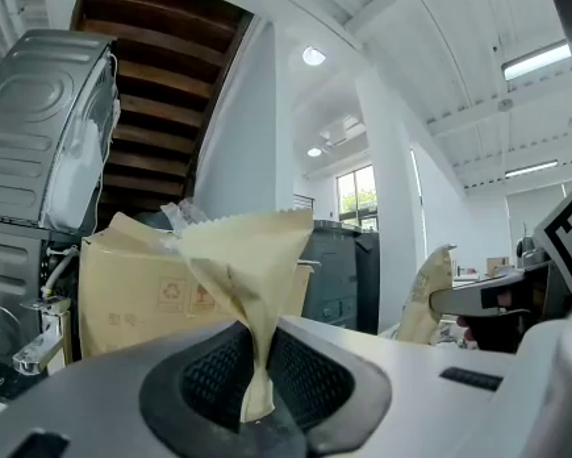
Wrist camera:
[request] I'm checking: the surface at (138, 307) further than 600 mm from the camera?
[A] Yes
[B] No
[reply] [B] No
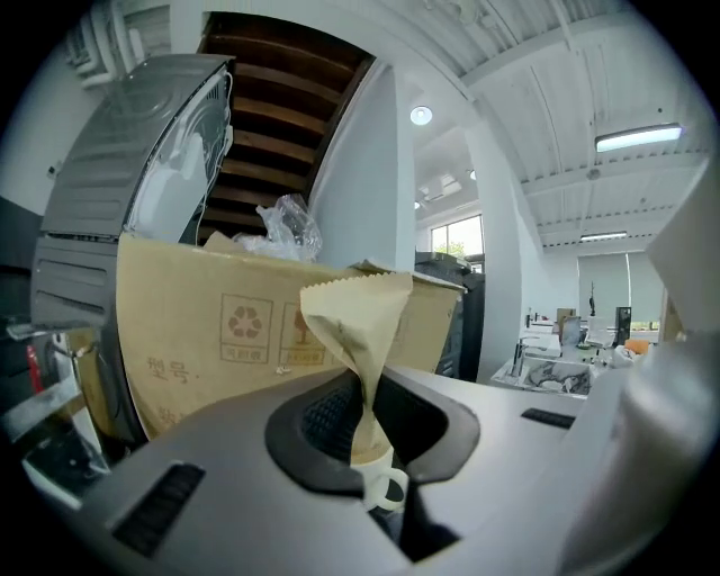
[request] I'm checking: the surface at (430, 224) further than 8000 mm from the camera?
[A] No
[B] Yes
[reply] [A] No
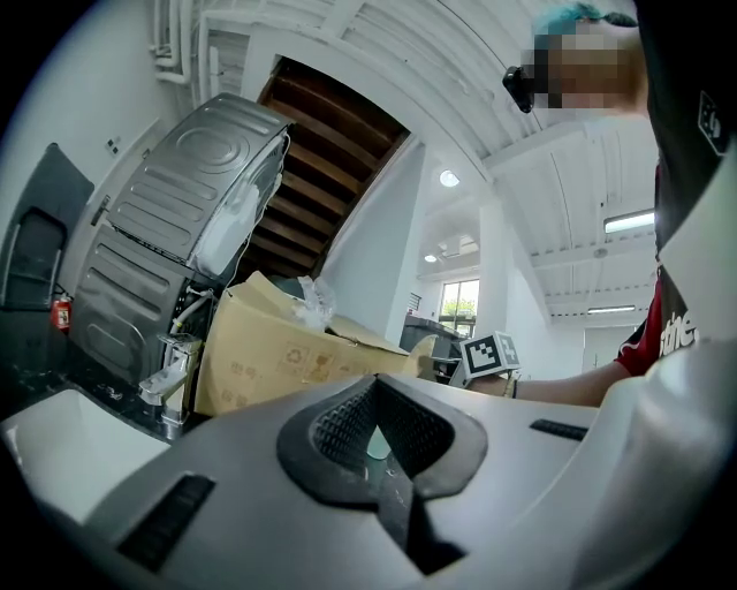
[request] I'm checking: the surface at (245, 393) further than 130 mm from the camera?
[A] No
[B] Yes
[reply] [B] Yes
